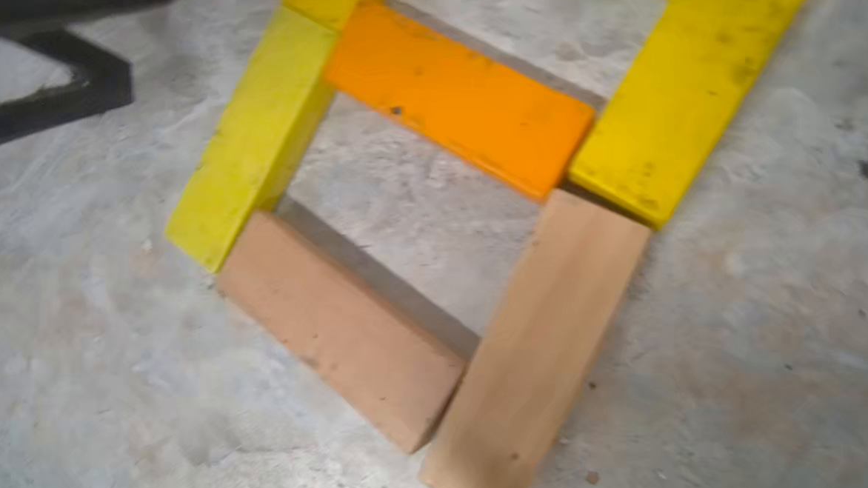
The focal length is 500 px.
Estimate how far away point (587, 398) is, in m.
0.15
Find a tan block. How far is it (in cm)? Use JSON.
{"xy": [534, 359], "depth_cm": 14.4}
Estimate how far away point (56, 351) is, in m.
0.22
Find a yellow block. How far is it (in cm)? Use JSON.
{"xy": [704, 58], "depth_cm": 13.8}
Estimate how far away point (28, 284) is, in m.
0.23
